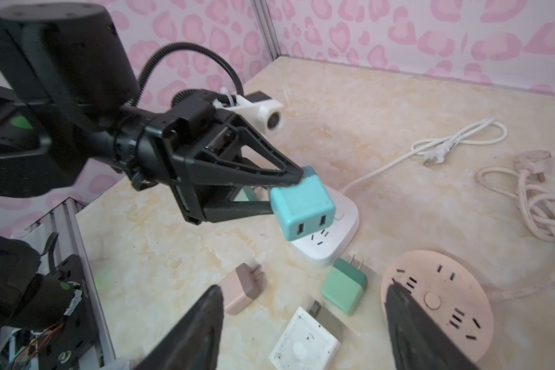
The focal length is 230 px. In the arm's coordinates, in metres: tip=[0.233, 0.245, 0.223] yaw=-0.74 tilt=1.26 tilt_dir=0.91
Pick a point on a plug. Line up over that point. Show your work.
Plug: pixel (241, 289)
Going straight down, the gripper lands at: (350, 365)
Offset right in the picture ≈ -0.125 m
Offset up in the picture ≈ 0.074 m
Picture right, in the arm's axes = (cos(yaw), sin(yaw)) = (cos(-0.74), sin(-0.74)) = (0.738, -0.674)
Picture up, in the arm's axes = (-sin(yaw), cos(yaw)) = (0.674, 0.738)
Move = offset right × picture right + offset up × picture up = -0.125 × (0.738, -0.674) + 0.074 × (0.674, 0.738) = (-0.042, 0.139) m
Target = tip + move = (0.233, 0.245) + (-0.042, 0.139) = (0.191, 0.384) m
Distance to move = √((-0.042)² + 0.139²) = 0.145 m
Already lined up (within 0.02 m)? 0.145 ≥ 0.02, so no
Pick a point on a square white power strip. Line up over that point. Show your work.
Square white power strip: pixel (322, 245)
Going straight down, the gripper lands at: (350, 365)
Offset right in the picture ≈ -0.016 m
Offset up in the picture ≈ 0.113 m
Picture right, in the arm's axes = (cos(yaw), sin(yaw)) = (cos(-0.74), sin(-0.74)) = (0.738, -0.674)
Picture up, in the arm's axes = (-sin(yaw), cos(yaw)) = (0.674, 0.738)
Move = offset right × picture right + offset up × picture up = -0.016 × (0.738, -0.674) + 0.113 × (0.674, 0.738) = (0.064, 0.094) m
Target = tip + move = (0.233, 0.245) + (0.064, 0.094) = (0.297, 0.339) m
Distance to move = √(0.064² + 0.094²) = 0.114 m
Already lined up (within 0.02 m)? 0.114 ≥ 0.02, so no
